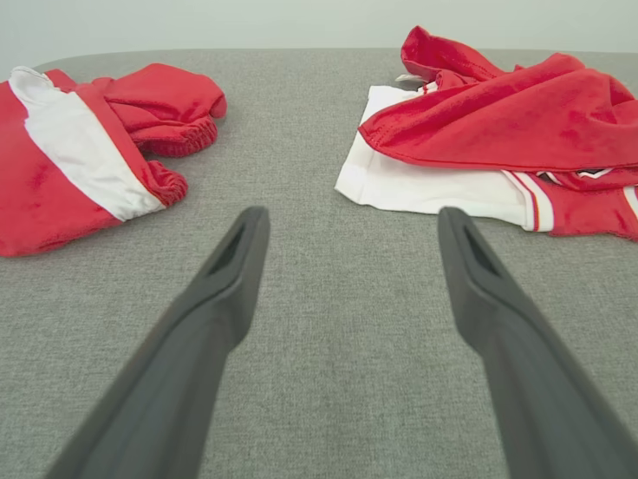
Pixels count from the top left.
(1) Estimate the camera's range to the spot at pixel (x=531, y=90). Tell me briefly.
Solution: Measured from the camera, the spot at pixel (x=531, y=90) is 252 mm away.
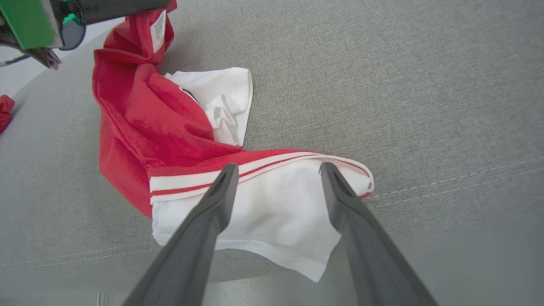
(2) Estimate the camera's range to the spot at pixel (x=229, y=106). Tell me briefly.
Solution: Measured from the camera, the spot at pixel (x=229, y=106) is 175 mm away.
